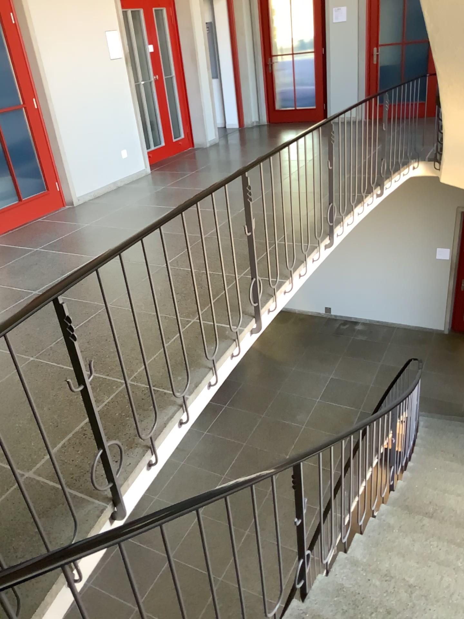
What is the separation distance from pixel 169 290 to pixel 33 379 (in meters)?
1.01

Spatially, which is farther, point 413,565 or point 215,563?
point 413,565

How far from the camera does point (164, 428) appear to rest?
94.3 inches

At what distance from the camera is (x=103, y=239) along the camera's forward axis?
15.5 feet

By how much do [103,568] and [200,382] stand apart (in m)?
1.03

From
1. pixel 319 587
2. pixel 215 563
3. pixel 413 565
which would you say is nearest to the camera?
pixel 215 563

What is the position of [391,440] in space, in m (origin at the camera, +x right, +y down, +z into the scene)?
(1.26, 1.08, 4.02)

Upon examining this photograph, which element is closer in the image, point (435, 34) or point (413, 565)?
point (435, 34)

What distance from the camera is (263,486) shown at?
6.59 feet

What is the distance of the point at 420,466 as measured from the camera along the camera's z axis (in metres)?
4.86

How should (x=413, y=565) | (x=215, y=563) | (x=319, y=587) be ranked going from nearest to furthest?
1. (x=215, y=563)
2. (x=319, y=587)
3. (x=413, y=565)

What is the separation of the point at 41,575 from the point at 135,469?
537 millimetres

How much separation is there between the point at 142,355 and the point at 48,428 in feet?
2.19

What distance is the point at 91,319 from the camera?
315 centimetres

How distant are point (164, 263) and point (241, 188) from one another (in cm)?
75

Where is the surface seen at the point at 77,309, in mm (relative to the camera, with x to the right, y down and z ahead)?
(-976, 43, 3250)

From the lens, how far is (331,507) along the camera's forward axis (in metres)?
2.78

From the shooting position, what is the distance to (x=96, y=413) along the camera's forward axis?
93.3 inches

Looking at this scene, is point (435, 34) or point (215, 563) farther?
point (435, 34)

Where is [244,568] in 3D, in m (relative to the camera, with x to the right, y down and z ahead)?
(0.05, 1.00, 1.93)

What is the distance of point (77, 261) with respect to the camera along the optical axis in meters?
4.30

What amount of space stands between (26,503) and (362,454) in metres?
2.04

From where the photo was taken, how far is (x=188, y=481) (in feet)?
8.57
